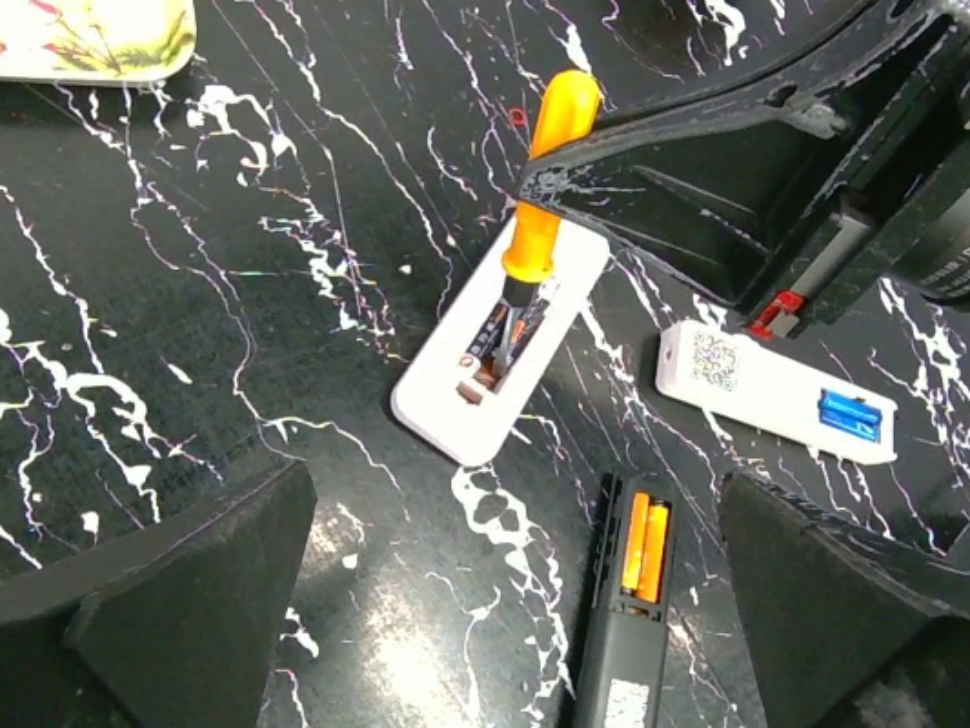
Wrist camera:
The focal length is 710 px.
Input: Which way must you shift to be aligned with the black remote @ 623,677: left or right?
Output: right
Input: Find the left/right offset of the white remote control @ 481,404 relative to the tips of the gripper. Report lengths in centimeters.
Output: 1.5 cm left
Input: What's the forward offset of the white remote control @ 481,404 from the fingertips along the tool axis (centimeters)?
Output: 10.5 cm
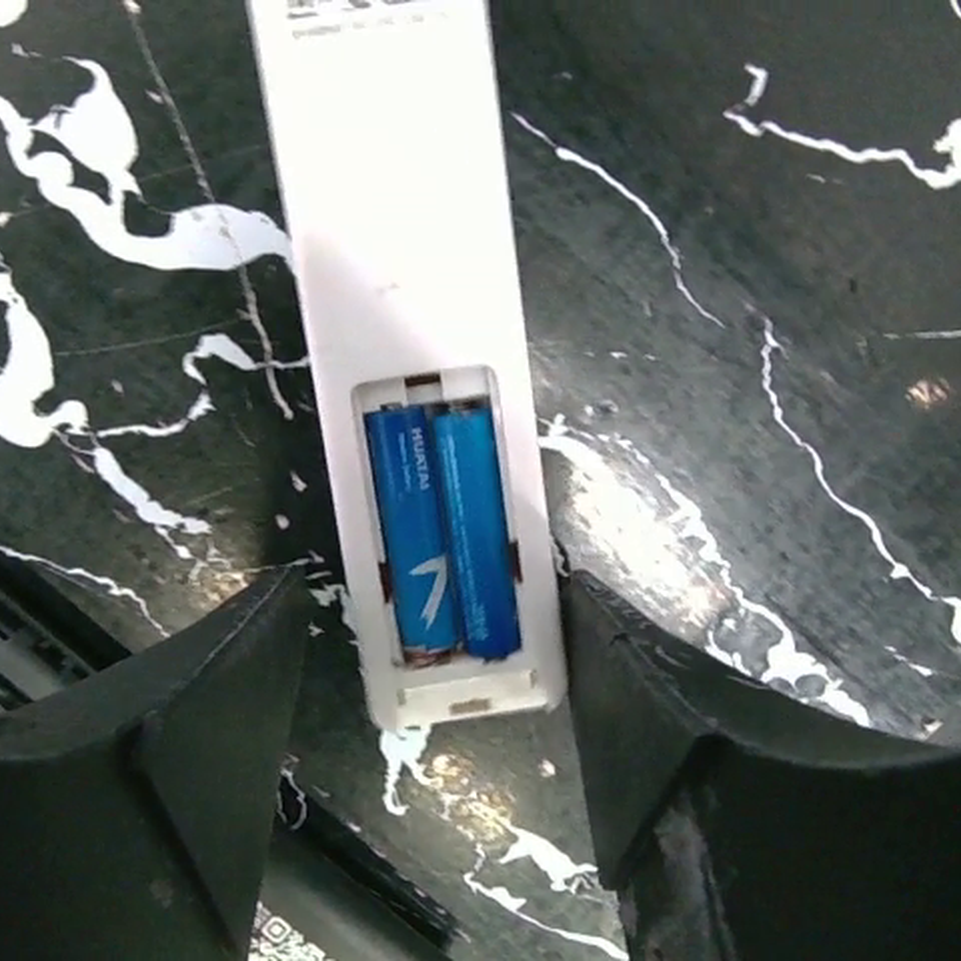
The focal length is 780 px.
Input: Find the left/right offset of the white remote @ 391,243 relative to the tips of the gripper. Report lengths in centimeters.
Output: 0.6 cm left
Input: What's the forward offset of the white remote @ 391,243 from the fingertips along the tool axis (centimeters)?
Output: 2.6 cm
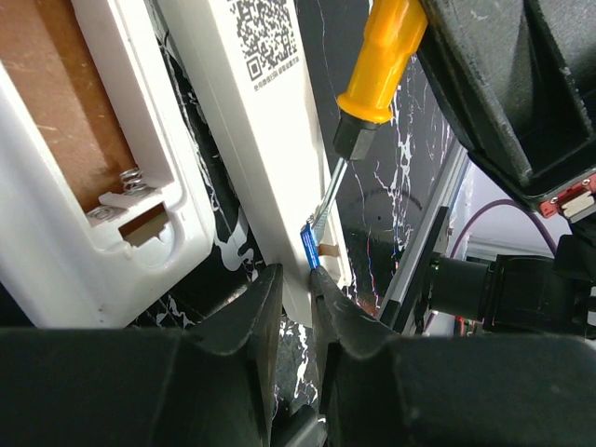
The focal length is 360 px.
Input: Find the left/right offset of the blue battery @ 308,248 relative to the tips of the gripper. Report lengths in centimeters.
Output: 0.5 cm right
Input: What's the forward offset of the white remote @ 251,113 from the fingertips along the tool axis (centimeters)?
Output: 0.8 cm
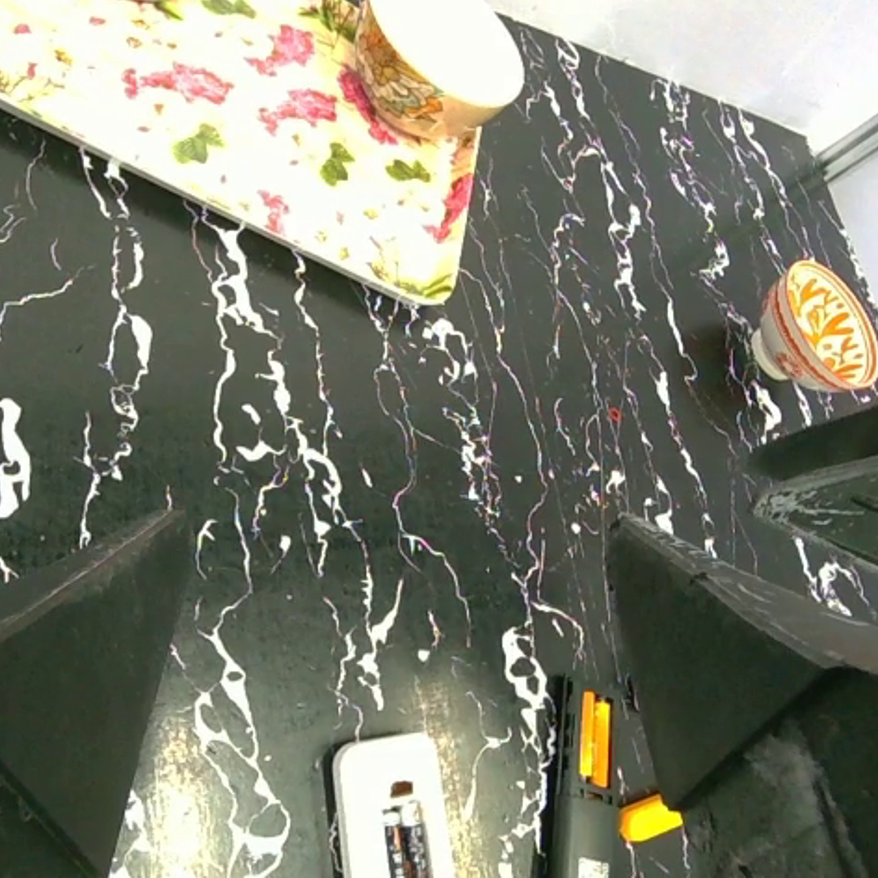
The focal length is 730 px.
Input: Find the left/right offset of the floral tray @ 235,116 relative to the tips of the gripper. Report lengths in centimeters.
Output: 9.9 cm left
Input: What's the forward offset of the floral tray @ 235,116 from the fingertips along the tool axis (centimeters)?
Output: 33.6 cm
